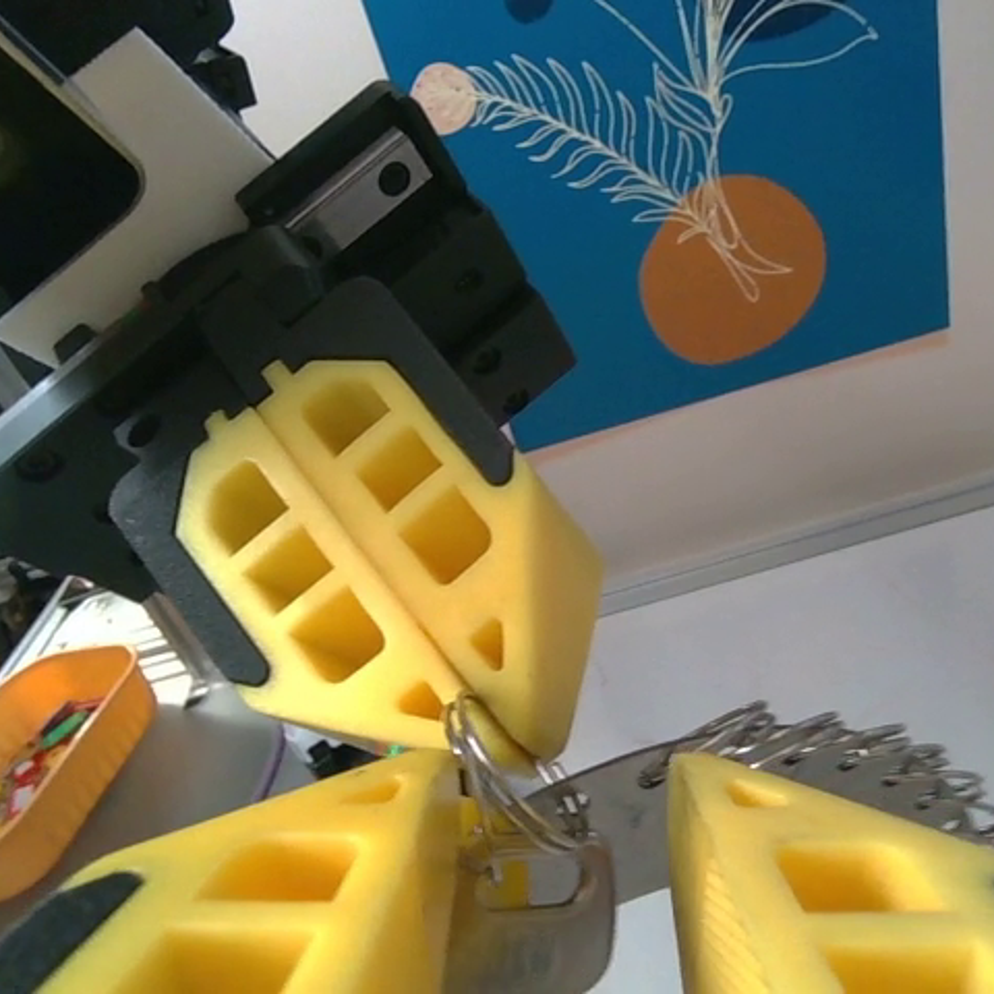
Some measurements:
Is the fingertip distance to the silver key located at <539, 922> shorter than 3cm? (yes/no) Yes.
